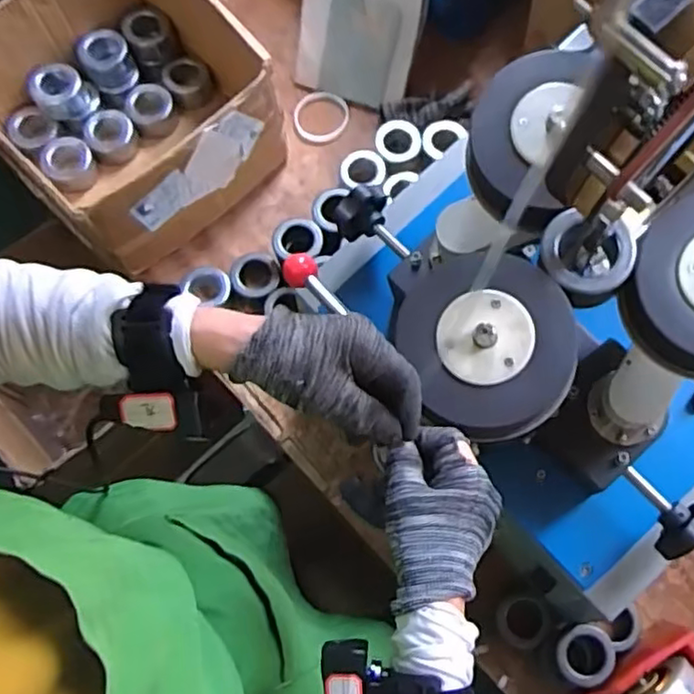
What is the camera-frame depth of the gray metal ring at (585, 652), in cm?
77.8
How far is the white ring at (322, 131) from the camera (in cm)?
101.7
